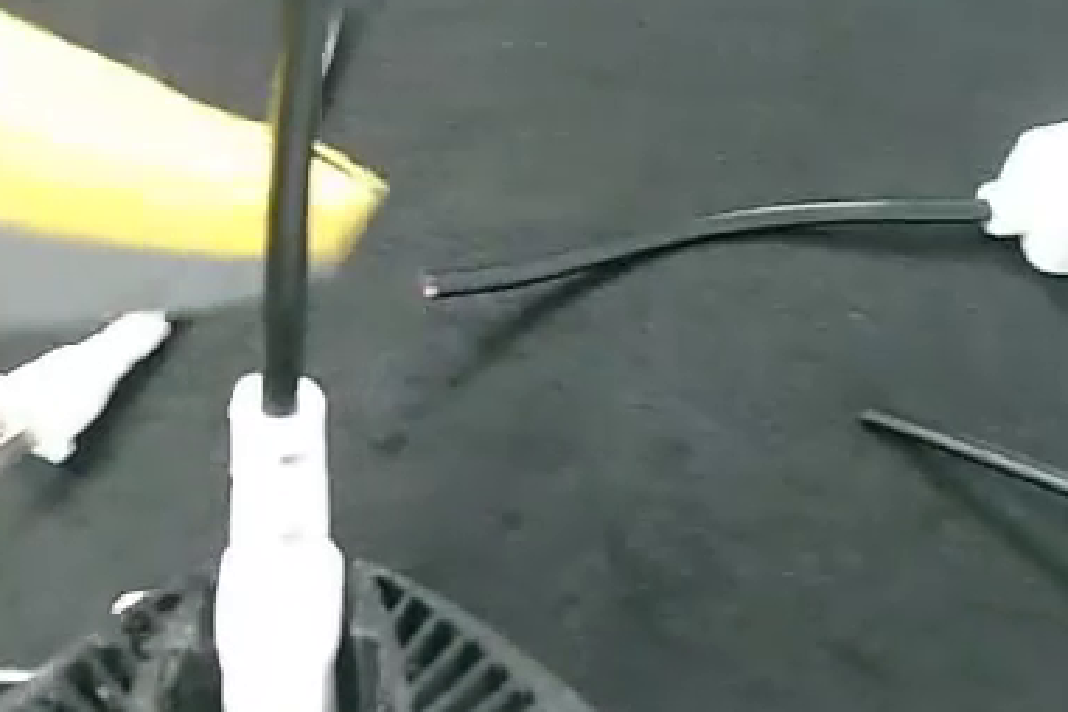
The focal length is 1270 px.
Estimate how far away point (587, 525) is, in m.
0.24
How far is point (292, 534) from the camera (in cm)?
11.9
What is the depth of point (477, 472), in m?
0.25
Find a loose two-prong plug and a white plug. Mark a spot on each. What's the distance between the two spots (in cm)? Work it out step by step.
Loose two-prong plug: pixel (46, 416), depth ≈ 24.4 cm
White plug: pixel (276, 511), depth ≈ 11.8 cm
Difference across the image ≈ 5.2 cm
Depth difference = 24.4 - 11.8 = 12.6 cm
Straight-line distance = √(difference across the image² + depth difference²) = √(5.2² + 12.6²) = 13.6 cm
